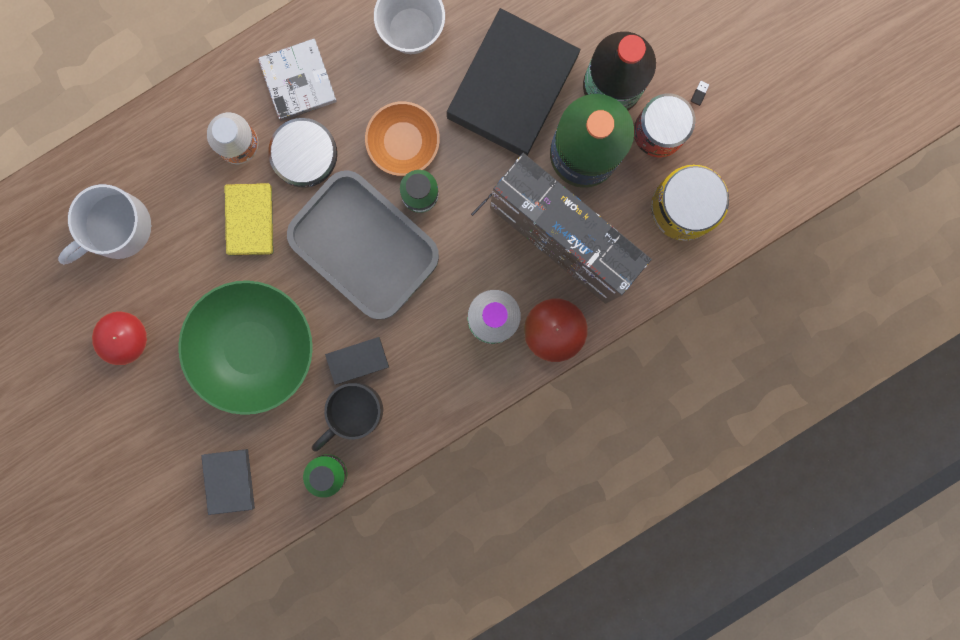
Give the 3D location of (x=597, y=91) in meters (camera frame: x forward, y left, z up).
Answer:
(2.511, -0.142, 0.276)

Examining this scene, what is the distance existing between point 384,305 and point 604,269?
0.380m

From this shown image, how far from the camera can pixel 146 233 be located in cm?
260.5

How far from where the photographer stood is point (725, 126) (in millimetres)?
2643

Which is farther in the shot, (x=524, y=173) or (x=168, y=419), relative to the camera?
(x=168, y=419)

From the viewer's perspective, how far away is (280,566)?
11.045 ft

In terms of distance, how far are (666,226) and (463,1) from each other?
39.2cm

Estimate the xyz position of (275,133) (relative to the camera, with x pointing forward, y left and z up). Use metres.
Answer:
(2.605, 0.256, 0.233)

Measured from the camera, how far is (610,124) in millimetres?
2330

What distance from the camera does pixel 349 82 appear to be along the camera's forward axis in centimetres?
264.1

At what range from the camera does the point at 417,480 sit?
3.372m

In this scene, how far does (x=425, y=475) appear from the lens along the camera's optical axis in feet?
11.064

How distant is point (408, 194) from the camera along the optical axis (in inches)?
99.88

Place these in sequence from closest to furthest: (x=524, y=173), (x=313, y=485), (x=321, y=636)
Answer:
1. (x=524, y=173)
2. (x=313, y=485)
3. (x=321, y=636)

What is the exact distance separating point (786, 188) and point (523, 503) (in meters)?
0.922

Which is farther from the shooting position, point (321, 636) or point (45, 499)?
point (321, 636)

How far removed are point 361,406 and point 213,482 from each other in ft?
0.681
